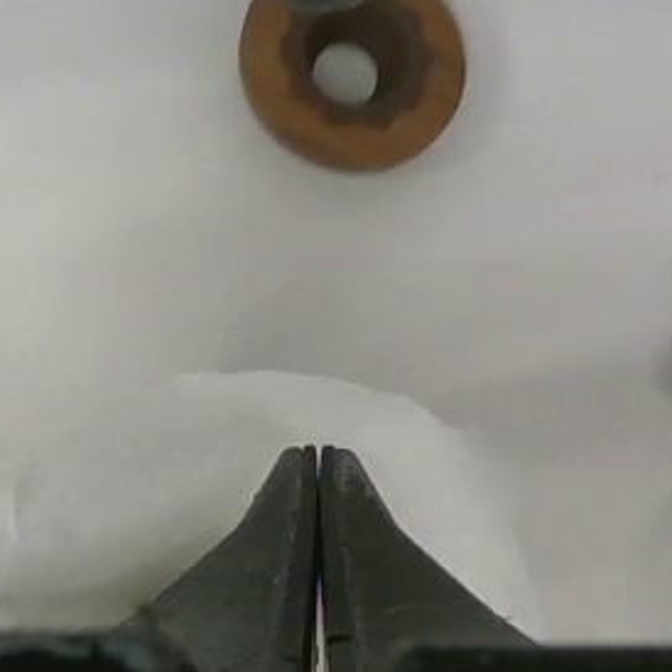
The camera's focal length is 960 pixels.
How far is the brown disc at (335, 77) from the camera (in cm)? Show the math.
Physical size ≈ 9.8 cm
Edge pixels: (253, 106), (459, 36)
Apparent size = √((459 − 253)² + (106 − 36)²) = 218 px
Distance = focal length × physical size / apparent size = 960 × 9.8 / 218 = 43.2 cm
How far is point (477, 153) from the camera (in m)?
0.45
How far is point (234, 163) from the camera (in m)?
0.42
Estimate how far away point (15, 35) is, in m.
0.41
